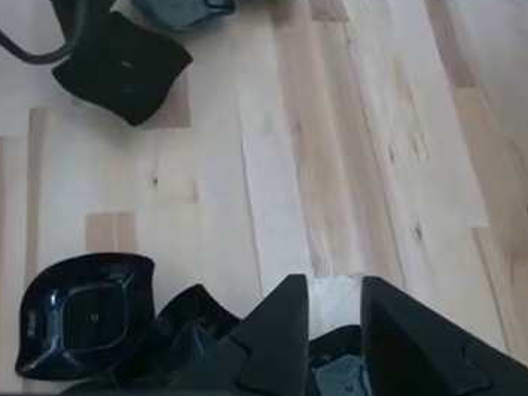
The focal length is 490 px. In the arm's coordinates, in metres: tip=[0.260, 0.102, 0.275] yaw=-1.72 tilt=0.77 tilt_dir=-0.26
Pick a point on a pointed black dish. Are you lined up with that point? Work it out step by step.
Pointed black dish: at (88, 297)
Where the gripper would land if lowered straight down: (261, 380)
Error right in the picture ≈ -0.126 m
Error up in the picture ≈ 0.052 m
Picture right, in the arm's axes = (cos(yaw), sin(yaw)) = (cos(-1.72), sin(-1.72)) = (-0.149, -0.989)
Picture up, in the arm's axes = (-sin(yaw), cos(yaw)) = (0.989, -0.149)
Move = error right · picture right + error up · picture up = -0.126 · (-0.149, -0.989) + 0.052 · (0.989, -0.149) = (0.070, 0.117) m
Goal = tip + move = (0.260, 0.102) + (0.070, 0.117) = (0.330, 0.219) m
Distance to move = √(0.070² + 0.117²) = 0.136 m
Lined up (within 0.02 m)? 0.136 ≥ 0.02, so no
